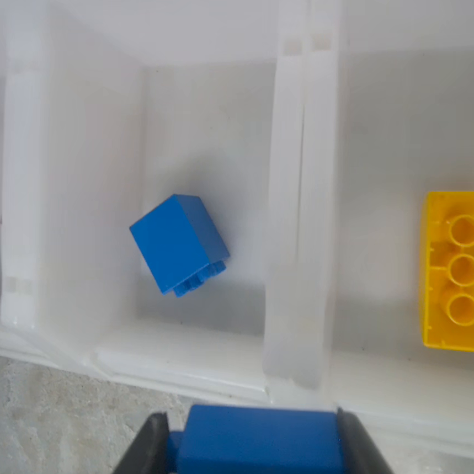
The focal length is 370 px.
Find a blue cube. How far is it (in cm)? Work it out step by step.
Pixel: (178, 240)
Endpoints: (159, 204), (201, 284)
Apparent span = √((201 − 159)² + (284 − 204)²) = 90 px
Actual span ≈ 4.5 cm
Distance = focal length × actual span / apparent span = 370 × 4.5 / 90 = 18.5 cm
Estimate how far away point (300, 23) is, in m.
0.123
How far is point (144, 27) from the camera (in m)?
0.174
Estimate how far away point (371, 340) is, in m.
0.192
